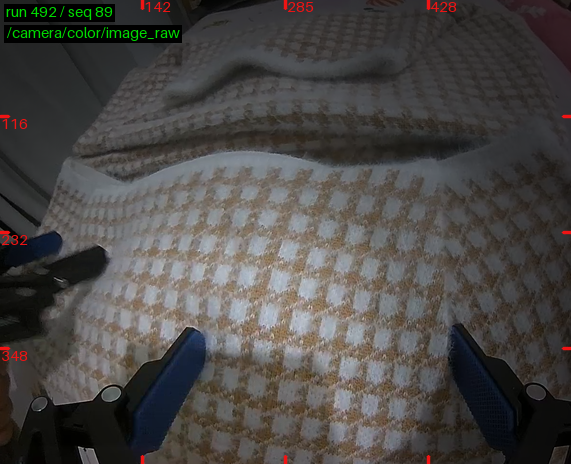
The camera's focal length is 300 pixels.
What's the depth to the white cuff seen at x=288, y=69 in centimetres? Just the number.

16.4

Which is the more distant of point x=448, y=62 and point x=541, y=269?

point x=448, y=62

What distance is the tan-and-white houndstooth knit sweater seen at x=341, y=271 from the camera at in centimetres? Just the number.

10.5

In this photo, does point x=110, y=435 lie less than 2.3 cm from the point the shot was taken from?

No.

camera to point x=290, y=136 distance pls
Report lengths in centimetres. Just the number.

14.0

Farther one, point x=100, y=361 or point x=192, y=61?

point x=192, y=61

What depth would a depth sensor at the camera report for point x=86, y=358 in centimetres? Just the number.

12.3

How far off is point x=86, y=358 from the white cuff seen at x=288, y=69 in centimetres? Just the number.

20.2

